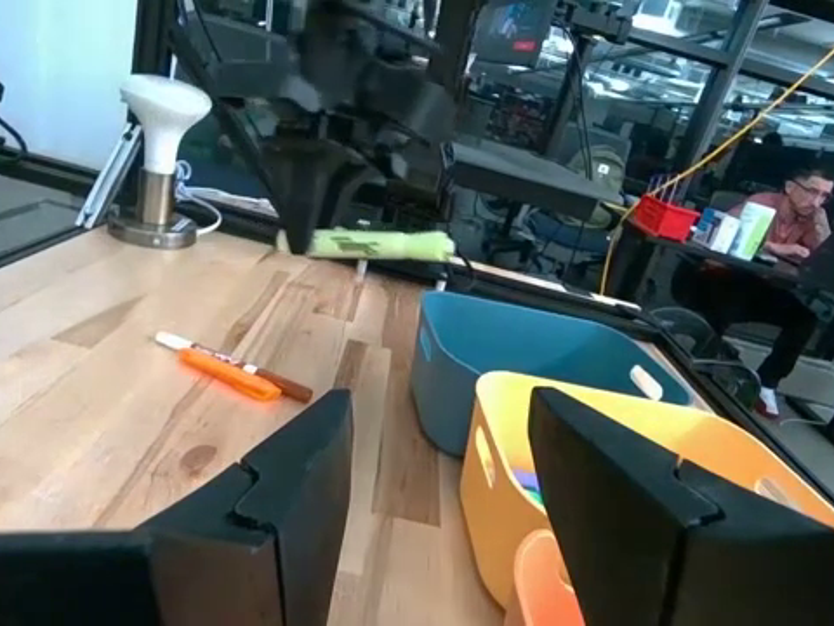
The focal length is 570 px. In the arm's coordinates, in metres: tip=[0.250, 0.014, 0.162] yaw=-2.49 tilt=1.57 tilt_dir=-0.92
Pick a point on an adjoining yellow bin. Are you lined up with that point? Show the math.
Adjoining yellow bin: pixel (699, 435)
Spot straight below the gripper: below the picture
Error right in the picture ~ 0.239 m
Error up in the picture ~ 0.242 m
Picture right, in the arm's axes = (cos(yaw), sin(yaw)) = (cos(-2.49), sin(-2.49)) = (-0.795, -0.606)
Picture up, in the arm's axes = (-sin(yaw), cos(yaw)) = (0.606, -0.795)
Move = error right * picture right + error up * picture up = 0.239 * (-0.795, -0.606) + 0.242 * (0.606, -0.795) = (-0.043, -0.337) m
New position = tip + move = (0.250, 0.014) + (-0.043, -0.337) = (0.207, -0.323) m
Distance to move = sqrt((-0.043)**2 + (-0.337)**2) = 0.340 m
Lined up (within 0.02 m)? 0.340 >= 0.02, so no
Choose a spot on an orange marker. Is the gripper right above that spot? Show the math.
Orange marker: pixel (197, 359)
Spot straight below the gripper: below the picture
Error right in the picture ~ -0.123 m
Error up in the picture ~ 0.299 m
Picture right, in the arm's axes = (cos(yaw), sin(yaw)) = (cos(-2.49), sin(-2.49)) = (-0.795, -0.606)
Picture up, in the arm's axes = (-sin(yaw), cos(yaw)) = (0.606, -0.795)
Move = error right * picture right + error up * picture up = -0.123 * (-0.795, -0.606) + 0.299 * (0.606, -0.795) = (0.279, -0.163) m
New position = tip + move = (0.250, 0.014) + (0.279, -0.163) = (0.529, -0.149) m
Distance to move = sqrt(0.279**2 + (-0.163)**2) = 0.323 m
Lined up (within 0.02 m)? 0.323 >= 0.02, so no
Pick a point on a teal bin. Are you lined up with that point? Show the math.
Teal bin: pixel (482, 336)
Spot straight below the gripper: below the picture
Error right in the picture ~ 0.104 m
Error up in the picture ~ 0.374 m
Picture right, in the arm's axes = (cos(yaw), sin(yaw)) = (cos(-2.49), sin(-2.49)) = (-0.795, -0.606)
Picture up, in the arm's axes = (-sin(yaw), cos(yaw)) = (0.606, -0.795)
Move = error right * picture right + error up * picture up = 0.104 * (-0.795, -0.606) + 0.374 * (0.606, -0.795) = (0.144, -0.360) m
New position = tip + move = (0.250, 0.014) + (0.144, -0.360) = (0.394, -0.346) m
Distance to move = sqrt(0.144**2 + (-0.360)**2) = 0.388 m
Lined up (within 0.02 m)? 0.388 >= 0.02, so no
